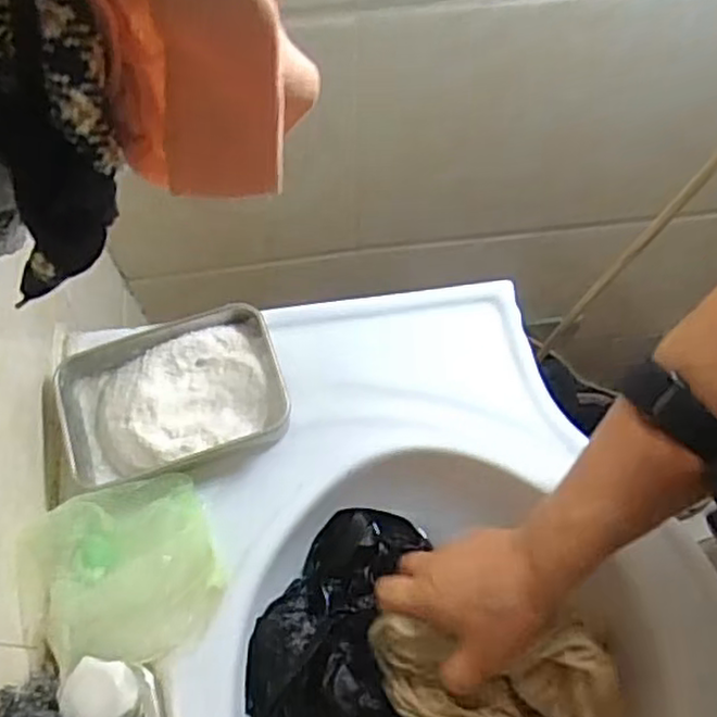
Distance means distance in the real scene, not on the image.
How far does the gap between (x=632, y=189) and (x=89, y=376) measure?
1.800 feet

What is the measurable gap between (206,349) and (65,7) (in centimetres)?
37.5

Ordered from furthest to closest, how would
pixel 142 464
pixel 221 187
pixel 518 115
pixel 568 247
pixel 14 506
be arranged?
pixel 568 247, pixel 518 115, pixel 142 464, pixel 14 506, pixel 221 187

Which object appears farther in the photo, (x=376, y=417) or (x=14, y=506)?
(x=376, y=417)

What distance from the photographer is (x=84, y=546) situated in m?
0.488

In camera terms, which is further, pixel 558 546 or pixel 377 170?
pixel 377 170

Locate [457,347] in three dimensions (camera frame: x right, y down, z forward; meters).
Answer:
(0.073, -0.008, 0.548)

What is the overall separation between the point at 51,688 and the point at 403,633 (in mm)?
210

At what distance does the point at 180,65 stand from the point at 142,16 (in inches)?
0.52

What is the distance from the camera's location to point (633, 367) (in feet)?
3.959

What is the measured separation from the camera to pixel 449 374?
0.541 meters

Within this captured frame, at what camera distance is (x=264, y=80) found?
180 mm

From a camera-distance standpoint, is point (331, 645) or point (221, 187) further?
point (331, 645)

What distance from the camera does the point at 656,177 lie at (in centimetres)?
74.0

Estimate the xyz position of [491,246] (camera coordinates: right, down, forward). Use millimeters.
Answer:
(145, -122, 809)

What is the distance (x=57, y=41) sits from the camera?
0.158 m

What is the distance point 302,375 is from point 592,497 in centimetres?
22.9

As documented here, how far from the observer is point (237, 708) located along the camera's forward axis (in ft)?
1.563

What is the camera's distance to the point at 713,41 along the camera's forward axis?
0.589m

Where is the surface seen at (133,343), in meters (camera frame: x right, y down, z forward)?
(-0.159, -0.010, 0.527)

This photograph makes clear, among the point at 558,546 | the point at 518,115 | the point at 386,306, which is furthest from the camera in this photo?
the point at 518,115

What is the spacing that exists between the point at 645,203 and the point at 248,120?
0.680 m

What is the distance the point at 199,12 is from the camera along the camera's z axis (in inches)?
6.69
